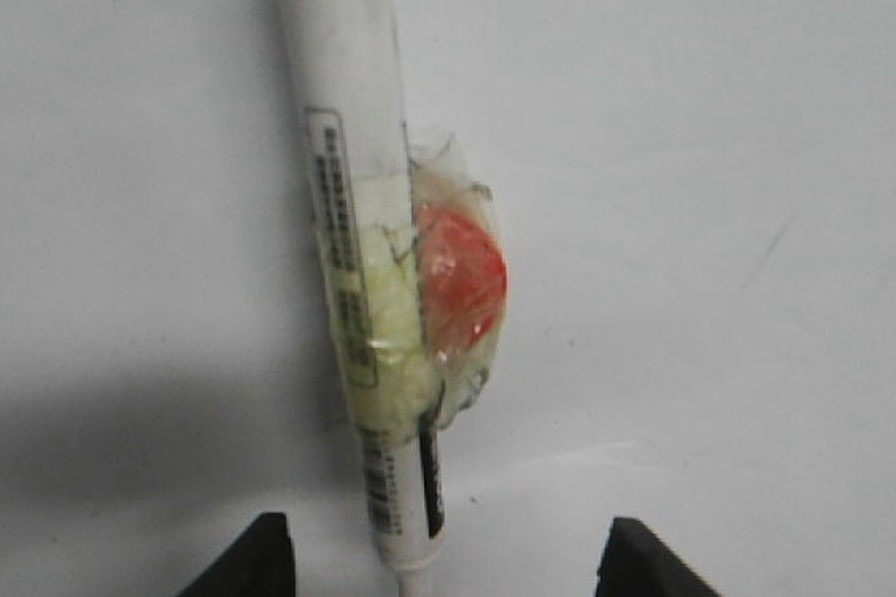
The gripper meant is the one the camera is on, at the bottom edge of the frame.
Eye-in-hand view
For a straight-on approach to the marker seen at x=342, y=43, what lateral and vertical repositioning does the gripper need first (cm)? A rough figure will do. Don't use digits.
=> Left one centimetre; up seven centimetres
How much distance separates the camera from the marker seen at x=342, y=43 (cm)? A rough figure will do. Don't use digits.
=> Eleven centimetres
